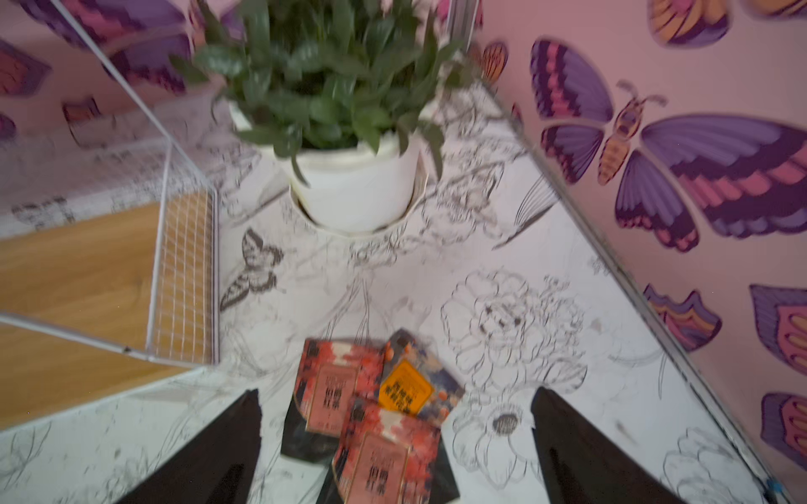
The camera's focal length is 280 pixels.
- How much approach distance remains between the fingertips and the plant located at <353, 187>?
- Something like 166 mm.
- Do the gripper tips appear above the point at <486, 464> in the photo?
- Yes.
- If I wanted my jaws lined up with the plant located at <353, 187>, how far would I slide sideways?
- My estimate is 37 mm left.
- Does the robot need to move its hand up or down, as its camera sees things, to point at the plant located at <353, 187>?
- Up.
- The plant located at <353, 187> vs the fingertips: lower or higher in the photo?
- The plant located at <353, 187> is higher in the photo.
